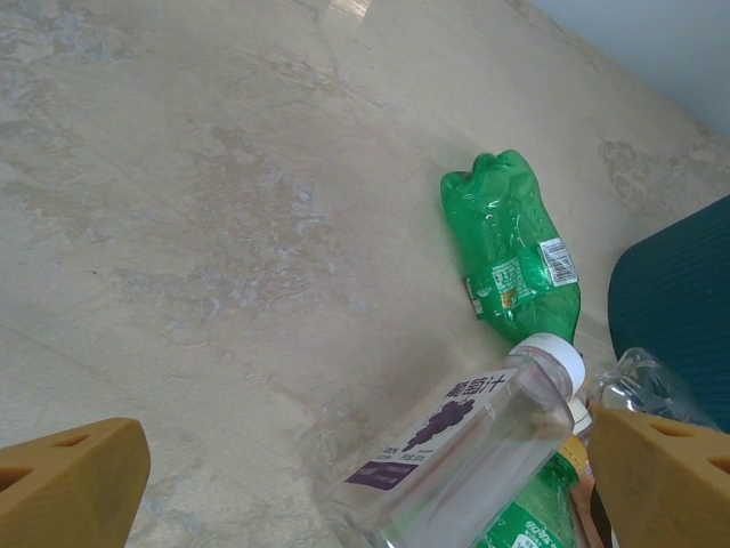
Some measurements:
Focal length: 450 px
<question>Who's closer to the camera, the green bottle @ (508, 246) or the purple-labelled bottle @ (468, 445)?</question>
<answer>The purple-labelled bottle.</answer>
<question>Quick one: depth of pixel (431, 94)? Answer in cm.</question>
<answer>Approx. 35.8 cm.</answer>
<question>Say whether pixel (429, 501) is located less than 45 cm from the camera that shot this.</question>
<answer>Yes.</answer>
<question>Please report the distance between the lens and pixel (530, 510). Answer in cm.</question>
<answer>Approx. 20.0 cm.</answer>
